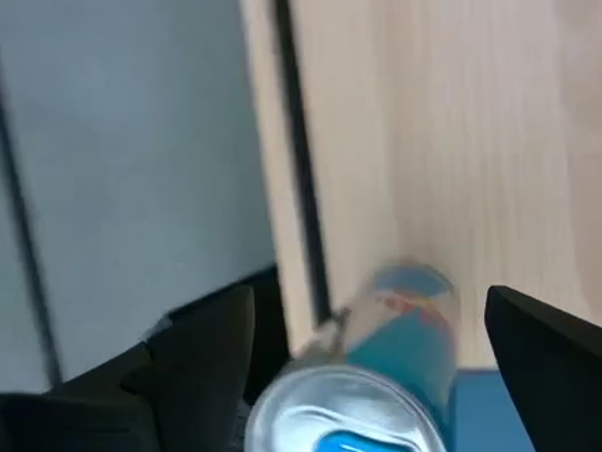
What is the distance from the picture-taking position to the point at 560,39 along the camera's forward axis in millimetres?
196

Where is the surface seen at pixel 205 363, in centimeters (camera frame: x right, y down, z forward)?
(-1.6, 2.4, 7.7)

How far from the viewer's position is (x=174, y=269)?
4.480 ft

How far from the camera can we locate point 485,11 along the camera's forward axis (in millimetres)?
207

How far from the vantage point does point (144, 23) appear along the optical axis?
1.323 meters

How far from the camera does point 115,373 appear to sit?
6.6 centimetres

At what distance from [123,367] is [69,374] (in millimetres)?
1754

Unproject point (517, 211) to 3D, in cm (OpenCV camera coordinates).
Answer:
(10.5, -0.7, 20.7)

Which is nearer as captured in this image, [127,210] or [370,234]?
[370,234]

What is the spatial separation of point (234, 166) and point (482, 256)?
1.093 metres

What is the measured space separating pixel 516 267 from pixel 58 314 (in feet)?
5.466

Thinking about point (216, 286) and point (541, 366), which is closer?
point (541, 366)

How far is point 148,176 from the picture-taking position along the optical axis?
1.370 m

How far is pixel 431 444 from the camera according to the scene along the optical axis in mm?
99

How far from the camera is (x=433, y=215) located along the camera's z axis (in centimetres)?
22.2

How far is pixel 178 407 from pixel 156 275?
4.582 feet

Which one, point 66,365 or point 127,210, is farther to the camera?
point 66,365
